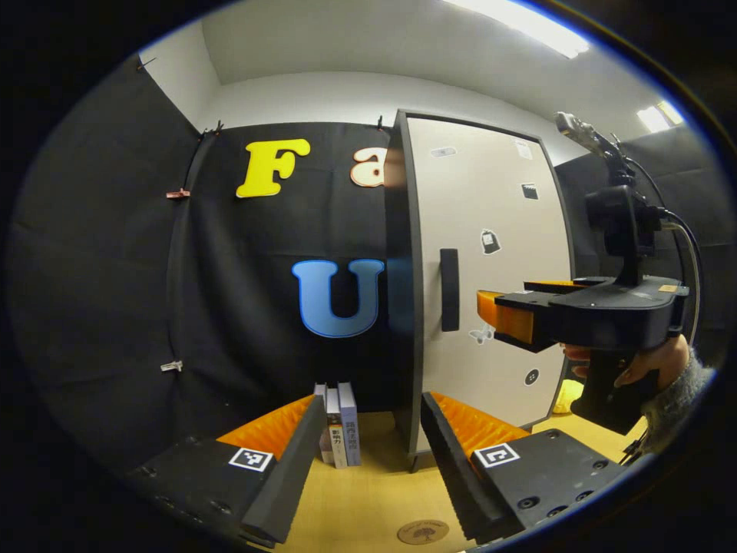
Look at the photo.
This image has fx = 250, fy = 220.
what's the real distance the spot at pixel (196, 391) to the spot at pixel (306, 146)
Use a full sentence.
The vector from the spot at pixel (196, 391) to the spot at pixel (306, 146) has a length of 122.8 centimeters.
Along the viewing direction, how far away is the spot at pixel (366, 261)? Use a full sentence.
The estimated depth of the spot at pixel (366, 261) from the camera is 86.5 centimeters.
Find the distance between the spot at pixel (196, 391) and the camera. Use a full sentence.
The spot at pixel (196, 391) appears at a camera distance of 68.1 centimeters.
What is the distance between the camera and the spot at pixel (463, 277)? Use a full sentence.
In camera coordinates, the spot at pixel (463, 277) has a depth of 41.1 centimeters.
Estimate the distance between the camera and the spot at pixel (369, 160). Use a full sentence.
The camera's distance to the spot at pixel (369, 160) comes out to 93.9 centimeters.
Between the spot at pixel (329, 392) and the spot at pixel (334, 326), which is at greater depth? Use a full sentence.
Comparing the spot at pixel (329, 392) with the spot at pixel (334, 326), the object at greater depth is the spot at pixel (334, 326).
